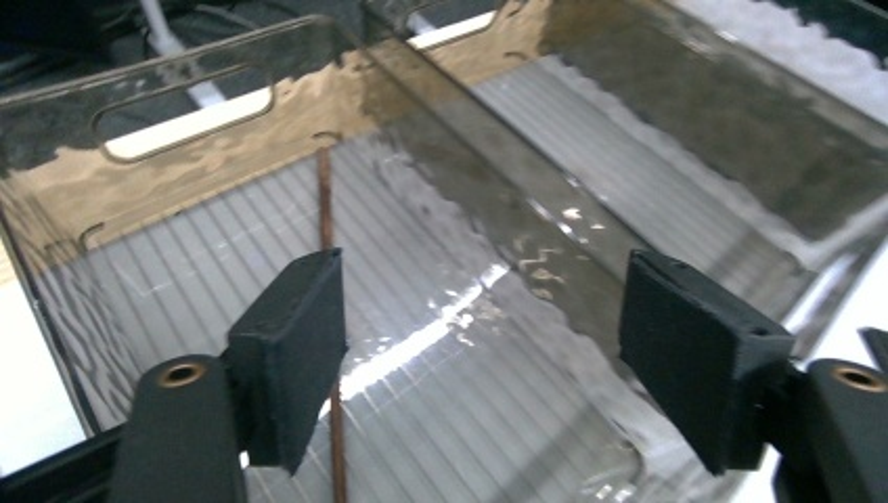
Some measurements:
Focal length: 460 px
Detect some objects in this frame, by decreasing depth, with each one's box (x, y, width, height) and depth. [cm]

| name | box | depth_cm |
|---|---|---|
| clear plastic bin | [364, 0, 524, 356] | 28.9 |
| thin brown stick | [316, 147, 32, 356] | 27.3 |
| clear plastic bin | [0, 19, 725, 482] | 23.3 |

